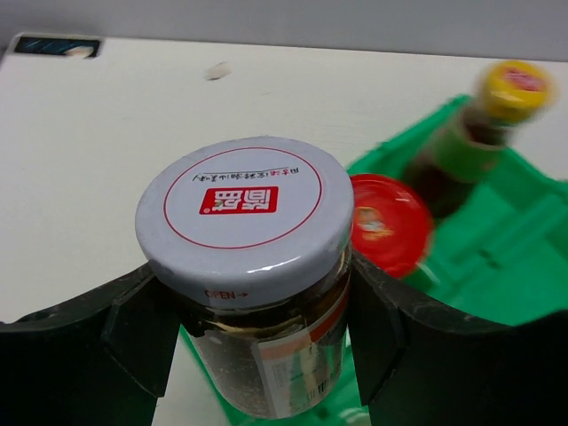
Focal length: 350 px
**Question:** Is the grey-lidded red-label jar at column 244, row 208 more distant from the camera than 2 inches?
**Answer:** yes

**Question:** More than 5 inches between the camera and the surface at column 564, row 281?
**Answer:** yes

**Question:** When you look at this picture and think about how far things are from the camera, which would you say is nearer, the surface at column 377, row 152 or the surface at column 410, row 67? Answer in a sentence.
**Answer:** Between the surface at column 377, row 152 and the surface at column 410, row 67, the one more in the foreground is the surface at column 377, row 152.

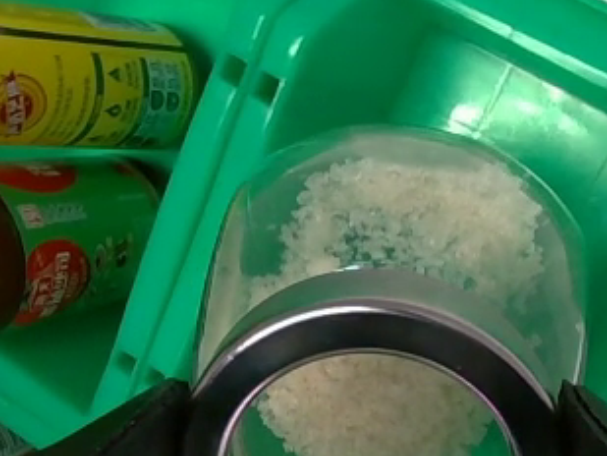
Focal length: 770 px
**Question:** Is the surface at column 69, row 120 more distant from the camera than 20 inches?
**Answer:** no

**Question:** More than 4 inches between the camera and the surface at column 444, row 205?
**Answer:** yes

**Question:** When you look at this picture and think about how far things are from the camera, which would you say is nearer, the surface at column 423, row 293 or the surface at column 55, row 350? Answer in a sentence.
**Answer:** Between the surface at column 423, row 293 and the surface at column 55, row 350, the one more in the foreground is the surface at column 423, row 293.

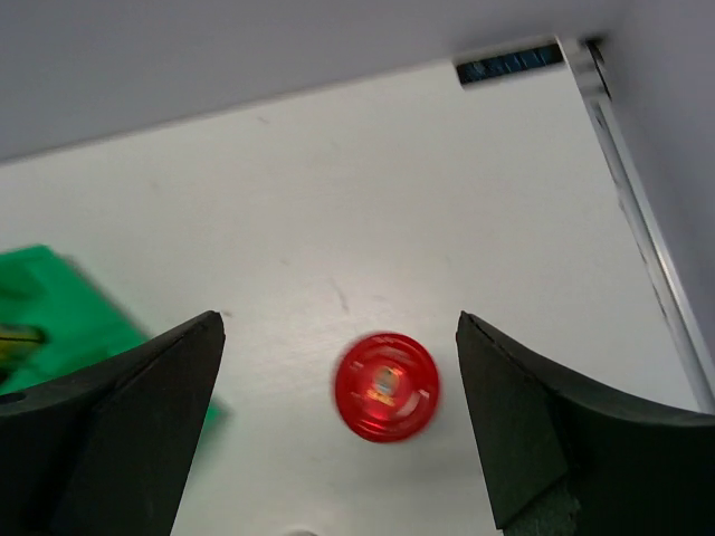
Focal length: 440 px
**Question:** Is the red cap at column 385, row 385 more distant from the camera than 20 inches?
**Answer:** no

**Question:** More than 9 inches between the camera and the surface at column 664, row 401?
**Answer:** yes

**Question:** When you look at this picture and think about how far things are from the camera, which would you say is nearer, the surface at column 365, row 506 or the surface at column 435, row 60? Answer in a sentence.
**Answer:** Between the surface at column 365, row 506 and the surface at column 435, row 60, the one more in the foreground is the surface at column 365, row 506.

